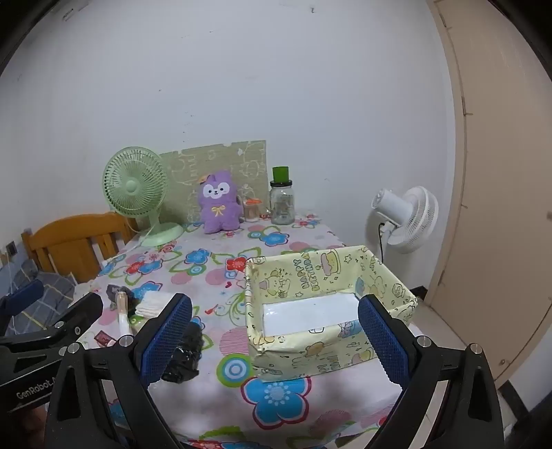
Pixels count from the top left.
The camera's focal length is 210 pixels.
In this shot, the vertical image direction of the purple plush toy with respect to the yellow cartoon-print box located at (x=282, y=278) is up.
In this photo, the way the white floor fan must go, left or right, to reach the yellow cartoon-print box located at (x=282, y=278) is left.
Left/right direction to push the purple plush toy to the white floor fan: right.
